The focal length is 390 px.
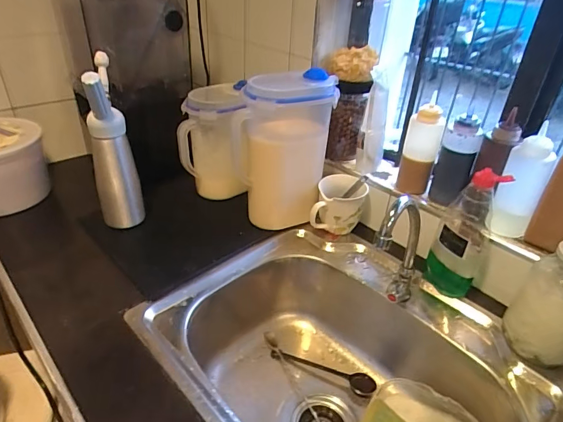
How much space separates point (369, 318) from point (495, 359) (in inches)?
8.79

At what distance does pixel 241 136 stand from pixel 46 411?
2.473ft

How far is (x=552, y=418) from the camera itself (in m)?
0.511

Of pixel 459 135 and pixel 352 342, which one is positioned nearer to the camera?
pixel 459 135

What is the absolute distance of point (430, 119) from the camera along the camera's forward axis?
0.673 meters

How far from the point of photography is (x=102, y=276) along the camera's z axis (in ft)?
2.255

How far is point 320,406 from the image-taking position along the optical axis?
0.704 metres

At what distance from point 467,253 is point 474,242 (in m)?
0.023

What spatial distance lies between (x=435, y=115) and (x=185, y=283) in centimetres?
50.9

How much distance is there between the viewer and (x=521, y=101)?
2.044 ft

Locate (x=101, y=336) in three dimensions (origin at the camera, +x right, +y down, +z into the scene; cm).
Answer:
(-26.3, 18.4, 57.2)

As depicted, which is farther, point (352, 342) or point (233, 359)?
point (352, 342)

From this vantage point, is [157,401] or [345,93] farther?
[345,93]

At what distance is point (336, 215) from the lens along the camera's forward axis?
0.765 m

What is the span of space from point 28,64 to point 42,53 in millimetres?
50

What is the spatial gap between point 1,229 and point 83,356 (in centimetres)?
46.7

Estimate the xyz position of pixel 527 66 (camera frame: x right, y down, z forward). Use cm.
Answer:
(38.2, -22.4, 61.3)

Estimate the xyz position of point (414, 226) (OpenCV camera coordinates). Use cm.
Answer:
(20.0, 2.3, 59.0)

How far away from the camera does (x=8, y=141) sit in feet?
2.490

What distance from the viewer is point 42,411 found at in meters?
0.871

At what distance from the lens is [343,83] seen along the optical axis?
2.544ft

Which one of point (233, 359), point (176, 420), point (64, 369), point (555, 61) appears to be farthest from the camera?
point (233, 359)

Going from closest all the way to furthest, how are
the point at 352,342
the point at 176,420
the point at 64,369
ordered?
the point at 176,420 → the point at 64,369 → the point at 352,342
